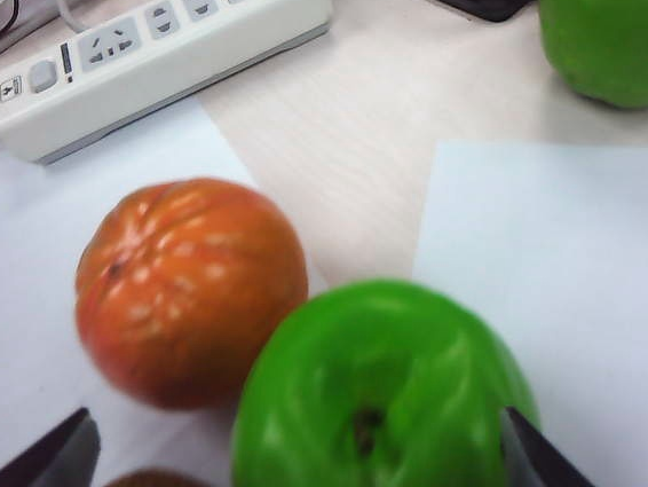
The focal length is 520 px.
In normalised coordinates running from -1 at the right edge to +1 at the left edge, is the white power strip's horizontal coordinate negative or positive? positive
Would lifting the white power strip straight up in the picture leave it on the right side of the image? no
